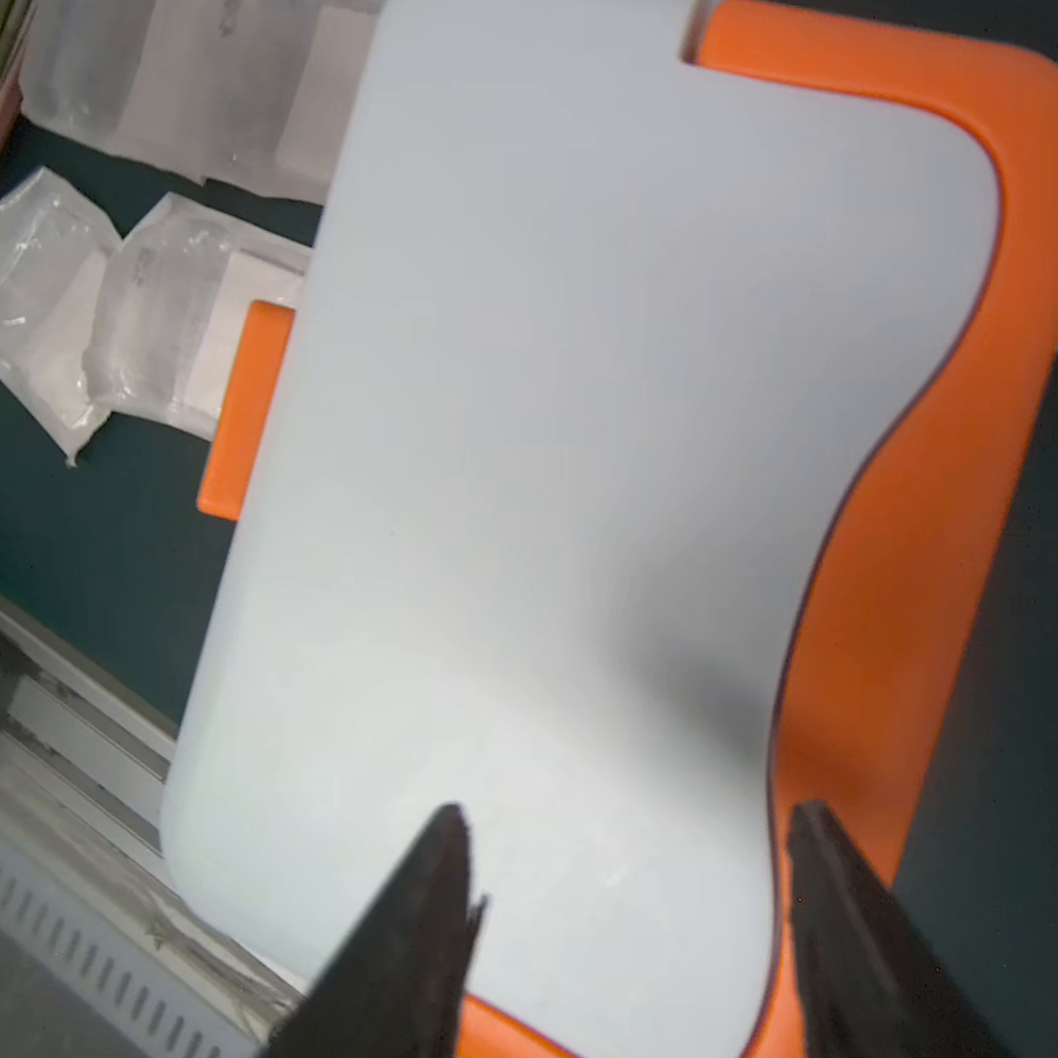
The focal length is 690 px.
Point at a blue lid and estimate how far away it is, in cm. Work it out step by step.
Pixel: (571, 388)
Edges: (267, 424), (969, 629)
Apparent size = √((969 − 267)² + (629 − 424)²) = 731 px
Physical size ≈ 14.9 cm
Distance = focal length × physical size ÷ apparent size = 690 × 14.9 ÷ 731 = 14.1 cm
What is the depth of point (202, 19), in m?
0.339
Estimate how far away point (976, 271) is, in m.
0.123
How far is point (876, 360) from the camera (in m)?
0.126
